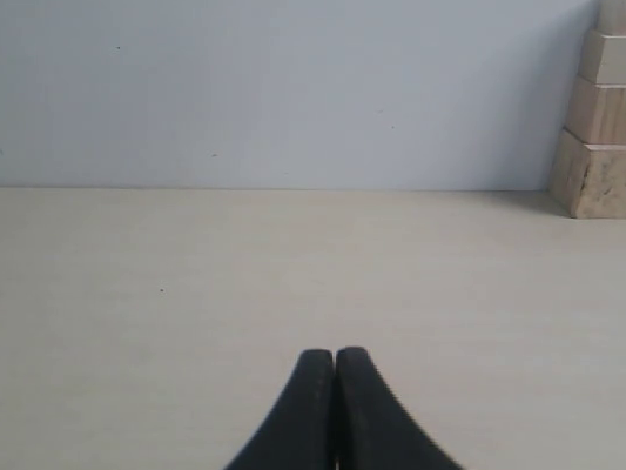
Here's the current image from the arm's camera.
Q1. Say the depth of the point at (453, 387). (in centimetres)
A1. ~40.5 cm

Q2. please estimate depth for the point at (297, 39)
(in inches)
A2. ~24.0 in

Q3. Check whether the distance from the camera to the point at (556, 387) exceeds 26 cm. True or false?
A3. True

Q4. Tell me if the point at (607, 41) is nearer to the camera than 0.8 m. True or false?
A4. True

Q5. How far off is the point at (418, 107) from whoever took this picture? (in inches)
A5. ~25.4 in

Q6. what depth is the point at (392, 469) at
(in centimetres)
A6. ~7.4 cm

